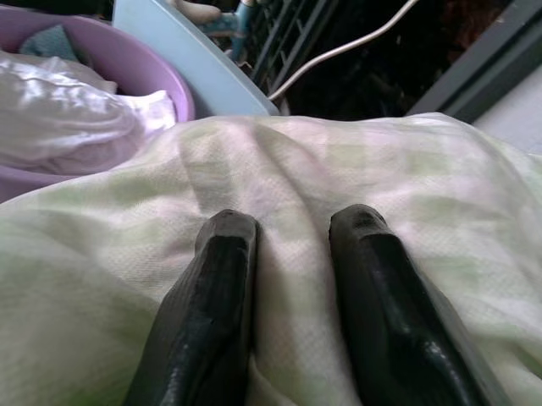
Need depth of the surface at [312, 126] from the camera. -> roughly 13.9 centimetres
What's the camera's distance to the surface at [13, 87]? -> roughly 40.0 centimetres
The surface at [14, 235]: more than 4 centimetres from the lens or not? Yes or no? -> yes
